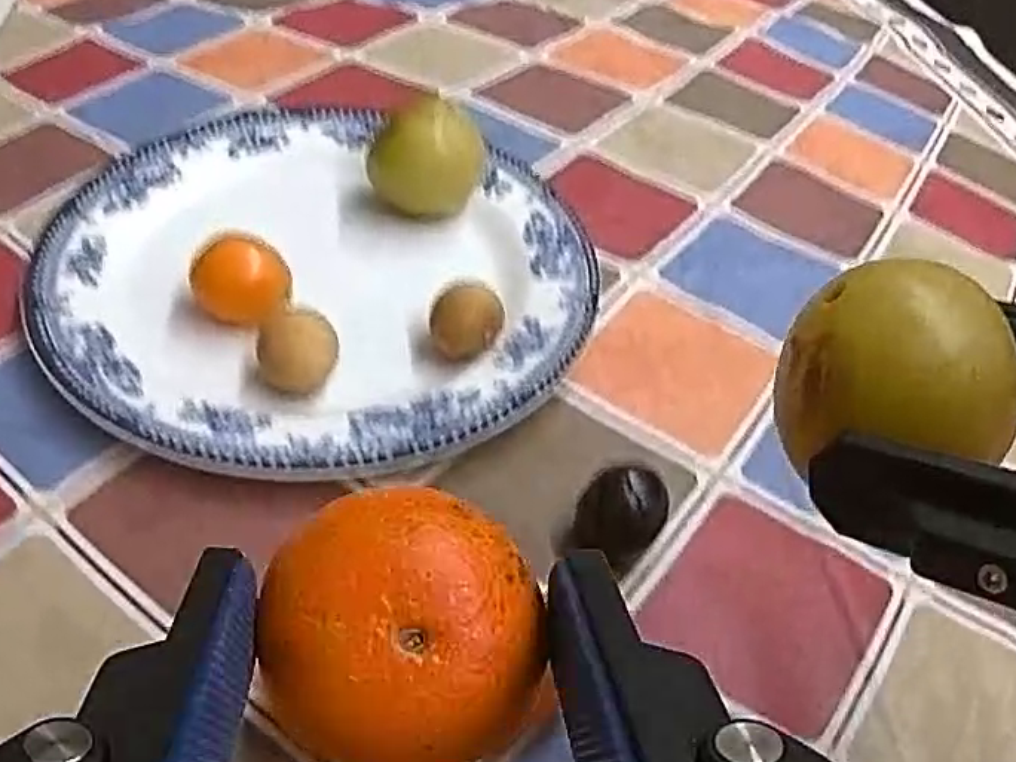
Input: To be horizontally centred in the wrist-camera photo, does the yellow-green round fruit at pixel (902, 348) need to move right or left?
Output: left
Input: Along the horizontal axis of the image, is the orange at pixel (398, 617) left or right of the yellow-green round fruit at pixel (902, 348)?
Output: left
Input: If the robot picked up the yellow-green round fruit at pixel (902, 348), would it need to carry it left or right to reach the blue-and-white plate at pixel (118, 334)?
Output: left
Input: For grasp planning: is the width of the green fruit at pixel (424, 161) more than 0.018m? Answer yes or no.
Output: yes
